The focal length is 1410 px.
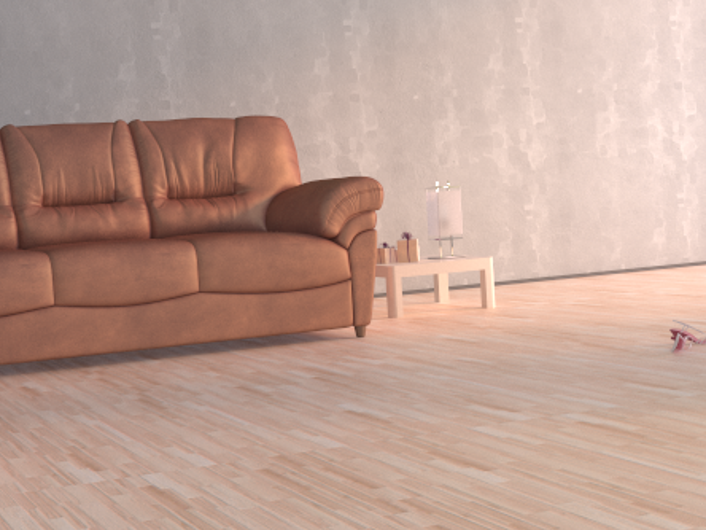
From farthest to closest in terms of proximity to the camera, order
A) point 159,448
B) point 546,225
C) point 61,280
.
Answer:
point 546,225
point 61,280
point 159,448

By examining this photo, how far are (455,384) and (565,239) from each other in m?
3.98

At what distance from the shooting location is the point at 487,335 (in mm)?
5562

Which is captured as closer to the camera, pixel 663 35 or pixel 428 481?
pixel 428 481

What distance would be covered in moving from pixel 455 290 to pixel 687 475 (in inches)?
195

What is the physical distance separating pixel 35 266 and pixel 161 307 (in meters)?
0.50

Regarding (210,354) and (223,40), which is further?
(223,40)

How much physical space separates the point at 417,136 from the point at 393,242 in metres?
0.60

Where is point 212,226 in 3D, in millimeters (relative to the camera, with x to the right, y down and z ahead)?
(-605, -163, 6073)

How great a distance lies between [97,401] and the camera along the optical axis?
4.42 m

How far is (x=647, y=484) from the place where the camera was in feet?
9.18

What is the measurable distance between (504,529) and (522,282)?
5.56m

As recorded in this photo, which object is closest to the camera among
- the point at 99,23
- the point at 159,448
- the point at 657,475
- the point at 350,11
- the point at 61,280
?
the point at 657,475

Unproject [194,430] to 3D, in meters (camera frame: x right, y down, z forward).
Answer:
(-0.42, 0.44, 3.77)

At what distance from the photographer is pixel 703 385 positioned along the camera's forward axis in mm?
3977

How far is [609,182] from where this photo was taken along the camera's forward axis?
8249mm

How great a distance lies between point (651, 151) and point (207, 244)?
375 centimetres

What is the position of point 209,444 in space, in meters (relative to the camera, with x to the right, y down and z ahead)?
(-0.36, 0.45, 3.55)

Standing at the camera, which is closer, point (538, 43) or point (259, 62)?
point (259, 62)

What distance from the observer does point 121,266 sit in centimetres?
531

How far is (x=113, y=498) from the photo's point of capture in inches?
117

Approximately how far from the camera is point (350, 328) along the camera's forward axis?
6.13m

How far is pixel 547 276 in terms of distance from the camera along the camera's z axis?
810 centimetres
